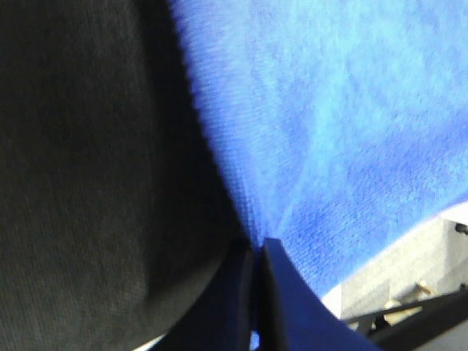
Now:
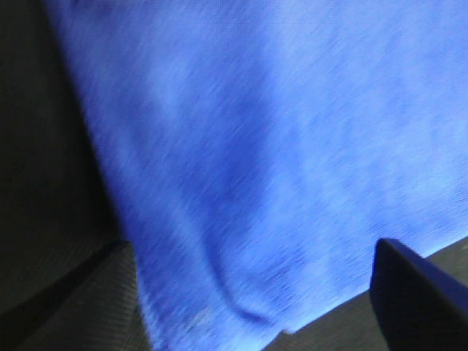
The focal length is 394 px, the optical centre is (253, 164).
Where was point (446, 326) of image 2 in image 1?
on the gripper
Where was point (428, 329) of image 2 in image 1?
on the gripper
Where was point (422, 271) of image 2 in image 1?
on the gripper
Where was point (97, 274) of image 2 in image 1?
on the gripper
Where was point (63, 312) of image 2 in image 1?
on the gripper
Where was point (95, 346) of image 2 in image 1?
on the gripper
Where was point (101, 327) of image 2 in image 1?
on the gripper
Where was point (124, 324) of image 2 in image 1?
on the gripper
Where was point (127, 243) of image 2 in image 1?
on the gripper
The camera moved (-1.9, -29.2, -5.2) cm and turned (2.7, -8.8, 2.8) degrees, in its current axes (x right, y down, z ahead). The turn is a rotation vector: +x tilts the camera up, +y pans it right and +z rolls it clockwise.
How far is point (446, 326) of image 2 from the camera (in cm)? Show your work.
Match in image 1: it moves with the camera, so can't triangulate
Depth ≈ 8.1 cm
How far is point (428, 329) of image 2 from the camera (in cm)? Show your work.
Match in image 1: it moves with the camera, so can't triangulate
Depth ≈ 8.9 cm
